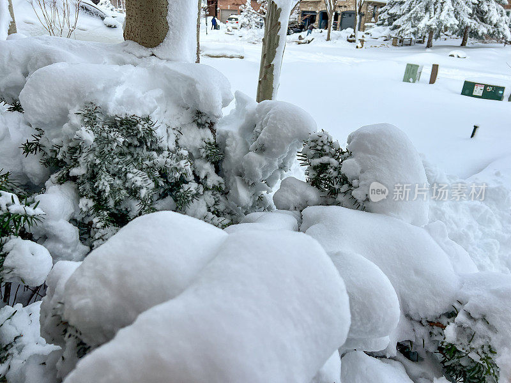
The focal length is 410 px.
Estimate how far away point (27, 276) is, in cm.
120.6
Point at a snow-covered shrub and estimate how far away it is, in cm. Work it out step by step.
Location: (128, 172)
Edges: (25, 150), (222, 189)
Apparent size = √((222 − 25)² + (189 − 150)²) = 201 px
Real size ≈ 78.9 cm
Distance from the camera = focal length × real size / apparent size = 410 × 78.9 / 201 = 160.9 cm
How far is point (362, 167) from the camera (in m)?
1.616
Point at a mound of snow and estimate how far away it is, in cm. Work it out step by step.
Location: (121, 92)
Edges: (19, 97), (228, 86)
Apparent size = √((228 − 19)² + (97 − 86)²) = 209 px
Real size ≈ 84.2 cm
Distance from the camera = focal length × real size / apparent size = 410 × 84.2 / 209 = 165.2 cm
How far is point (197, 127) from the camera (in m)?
1.844
